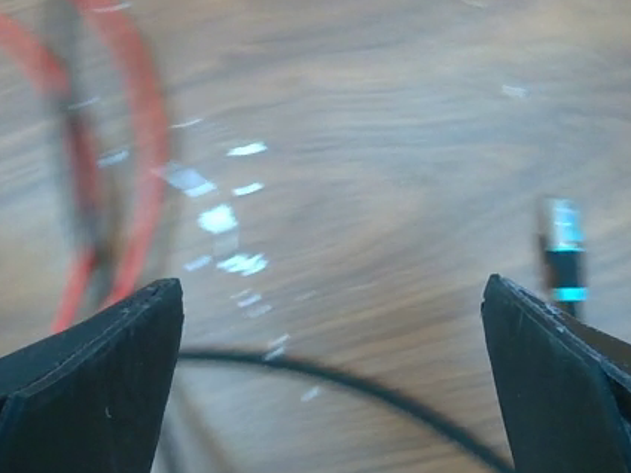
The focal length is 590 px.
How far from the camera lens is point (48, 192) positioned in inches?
11.36

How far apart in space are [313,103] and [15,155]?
0.493ft

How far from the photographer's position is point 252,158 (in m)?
0.27

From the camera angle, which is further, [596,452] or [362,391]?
[362,391]

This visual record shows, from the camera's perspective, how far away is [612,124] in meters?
0.25

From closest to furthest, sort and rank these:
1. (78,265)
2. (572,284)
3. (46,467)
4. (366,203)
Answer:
(46,467), (572,284), (366,203), (78,265)

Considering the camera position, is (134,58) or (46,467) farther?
(134,58)

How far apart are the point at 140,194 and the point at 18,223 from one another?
0.07 metres

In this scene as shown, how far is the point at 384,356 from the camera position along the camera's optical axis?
0.867 feet

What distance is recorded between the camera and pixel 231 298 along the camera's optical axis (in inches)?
10.82

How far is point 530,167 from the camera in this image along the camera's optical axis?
0.25m

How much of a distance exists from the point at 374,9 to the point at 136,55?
0.12 metres

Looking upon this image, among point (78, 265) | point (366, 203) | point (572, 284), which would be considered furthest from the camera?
point (78, 265)

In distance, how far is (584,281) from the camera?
0.25 meters

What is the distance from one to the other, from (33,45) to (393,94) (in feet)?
0.59

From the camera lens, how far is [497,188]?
10.09 inches

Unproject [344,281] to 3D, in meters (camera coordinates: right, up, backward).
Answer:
(0.013, -0.020, -0.267)

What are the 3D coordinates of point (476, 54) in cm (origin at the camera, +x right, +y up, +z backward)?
(7.2, 8.2, -25.7)

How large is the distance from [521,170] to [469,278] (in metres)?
0.05

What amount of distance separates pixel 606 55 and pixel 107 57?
0.23 m

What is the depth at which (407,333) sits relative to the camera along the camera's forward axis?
0.862 ft

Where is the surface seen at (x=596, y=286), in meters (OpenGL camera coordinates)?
(0.122, -0.022, -0.250)

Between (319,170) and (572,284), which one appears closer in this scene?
(572,284)
